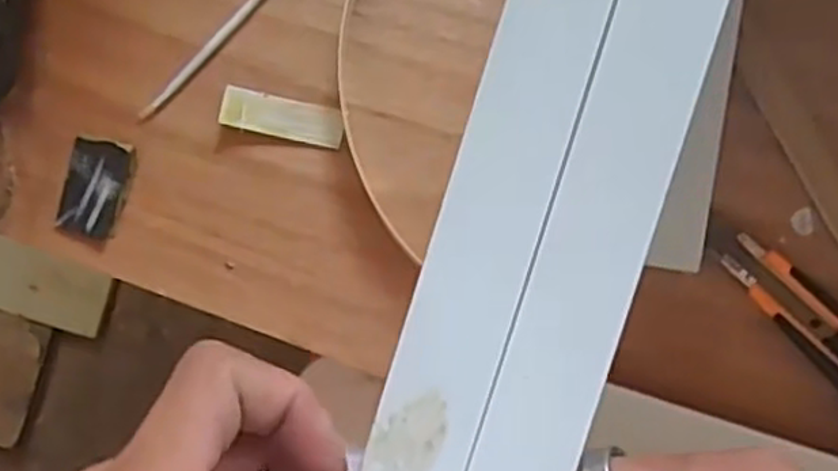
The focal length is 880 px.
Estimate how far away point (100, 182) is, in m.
0.523
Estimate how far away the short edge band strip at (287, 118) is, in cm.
51.2
